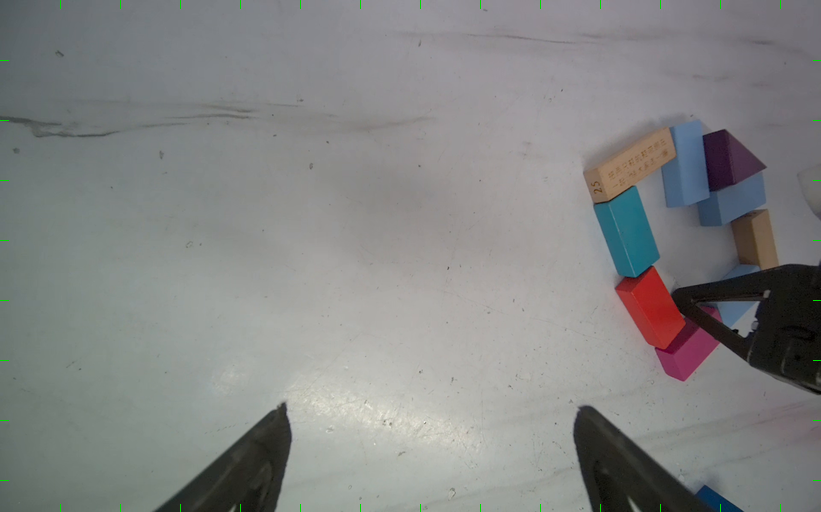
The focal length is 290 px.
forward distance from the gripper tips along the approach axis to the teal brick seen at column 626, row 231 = 0.137 m
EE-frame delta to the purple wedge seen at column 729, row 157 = 0.238 m right, 0.051 m up and 0.165 m forward
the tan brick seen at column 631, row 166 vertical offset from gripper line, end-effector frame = 0.047 m up
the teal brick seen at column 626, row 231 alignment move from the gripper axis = 0.155 m right and 0.006 m up
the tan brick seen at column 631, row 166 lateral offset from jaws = 0.158 m right
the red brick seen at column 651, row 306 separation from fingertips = 0.221 m
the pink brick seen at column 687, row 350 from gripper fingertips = 0.263 m
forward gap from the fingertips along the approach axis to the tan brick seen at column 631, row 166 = 0.156 m
